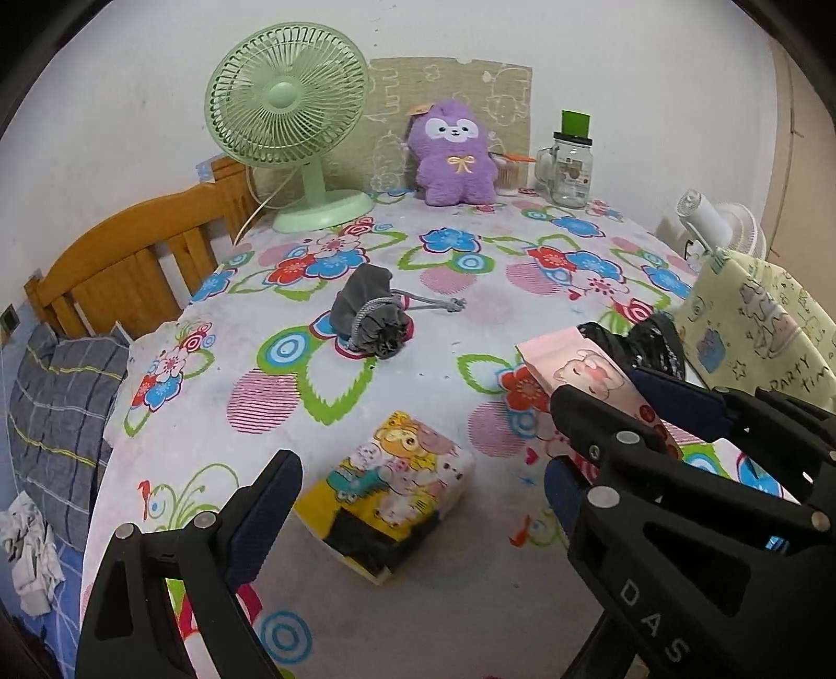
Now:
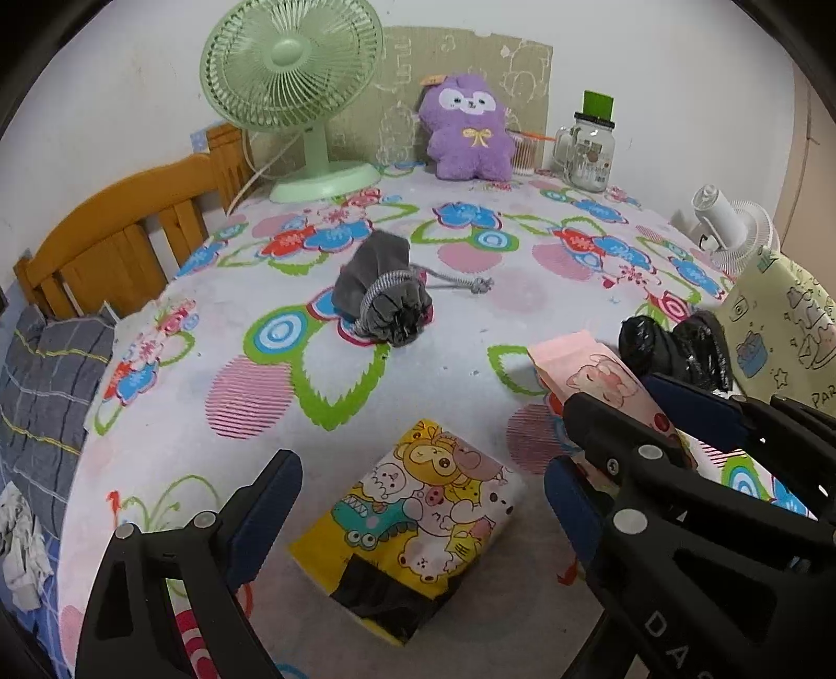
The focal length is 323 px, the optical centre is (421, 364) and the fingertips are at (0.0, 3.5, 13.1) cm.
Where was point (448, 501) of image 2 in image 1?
[412, 469]
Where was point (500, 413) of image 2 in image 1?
[465, 409]
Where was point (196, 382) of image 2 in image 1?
[217, 390]
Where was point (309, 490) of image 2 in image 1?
[310, 469]
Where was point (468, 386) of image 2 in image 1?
[439, 388]
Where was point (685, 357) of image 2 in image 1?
[633, 357]
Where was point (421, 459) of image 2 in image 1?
[393, 439]
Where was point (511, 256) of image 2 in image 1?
[485, 277]
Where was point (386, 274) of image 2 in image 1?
[371, 300]
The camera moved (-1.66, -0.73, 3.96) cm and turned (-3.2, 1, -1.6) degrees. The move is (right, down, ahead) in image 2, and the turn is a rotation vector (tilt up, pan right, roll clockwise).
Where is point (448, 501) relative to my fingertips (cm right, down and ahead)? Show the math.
Match in image 1: (412, 469)
Lens distortion: too large to triangulate
Estimated depth ≈ 10.2 cm
Right of the camera ≈ 0.9 cm
Down from the camera ≈ 4.6 cm
Offset = (right, down, depth) − fingertips = (0.9, 4.6, 10.2) − (0.0, 3.5, 13.1) = (0.9, 1.1, -2.9) cm
Is that point where the fingertips would close? maybe
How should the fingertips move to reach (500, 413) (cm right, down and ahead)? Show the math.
Match in image 1: (465, 409)
Lens distortion: small
With the camera's turn undone = (465, 409) rotated by (3.2, -1, 1.6) degrees = (458, 392)
Shift in x = 458 − 500 = -42 px
Pixels from centre = 458 − 421 = 37 px
Depth = (focal length × move right − pixels from centre × move ahead) / shift = (323 × (-1.66) − 37 × 3.96) / (-42) = (-536.18 − 146.52) / (-42) = -682.7 / (-42) = 16.3 cm
Right of the camera ≈ 4.1 cm
Down from the camera ≈ 2.6 cm
Offset = (right, down, depth) − fingertips = (4.1, 2.6, 16.3) − (0.0, 3.5, 13.1) = (4.1, -0.9, 3.2) cm
Is that point where the fingertips would close? no
